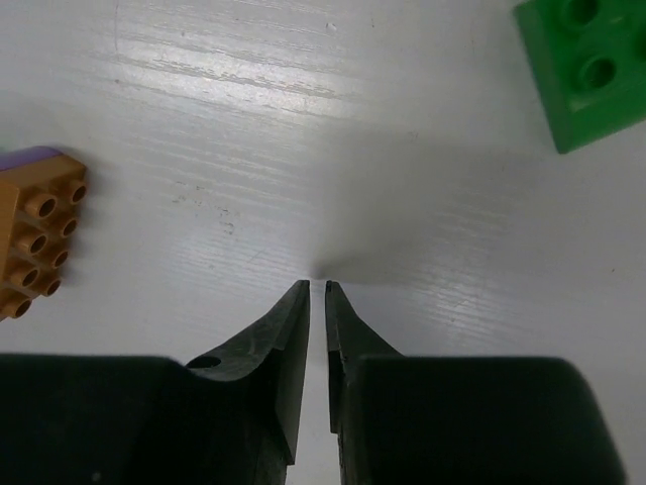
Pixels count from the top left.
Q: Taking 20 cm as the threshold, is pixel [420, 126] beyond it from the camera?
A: no
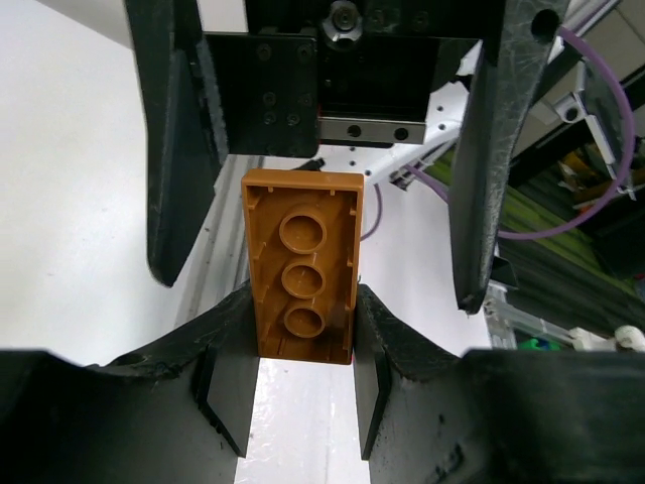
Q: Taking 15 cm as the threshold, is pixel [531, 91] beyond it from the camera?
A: no
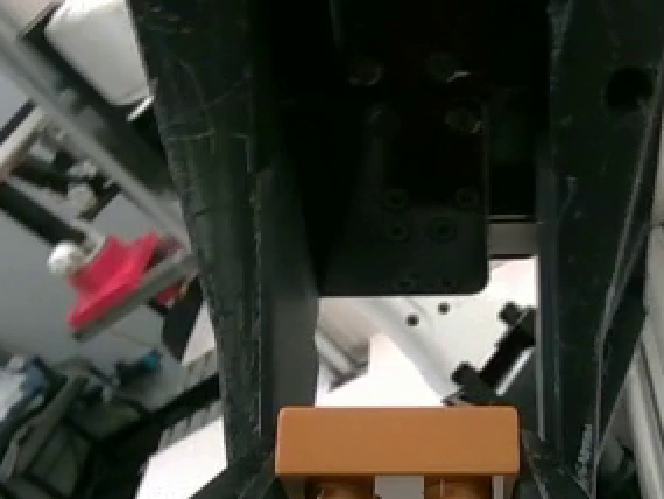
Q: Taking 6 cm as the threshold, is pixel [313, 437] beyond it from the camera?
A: yes
